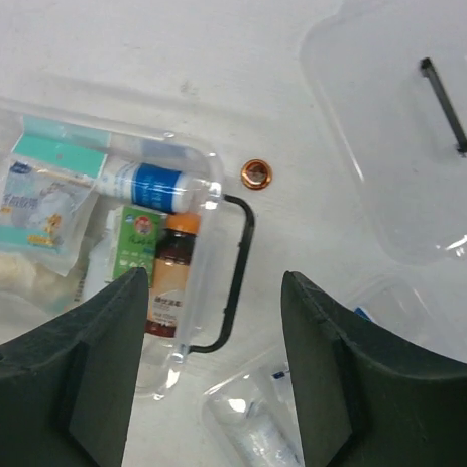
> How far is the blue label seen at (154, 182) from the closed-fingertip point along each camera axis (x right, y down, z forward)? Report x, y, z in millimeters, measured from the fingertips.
[-47, -50, 177]
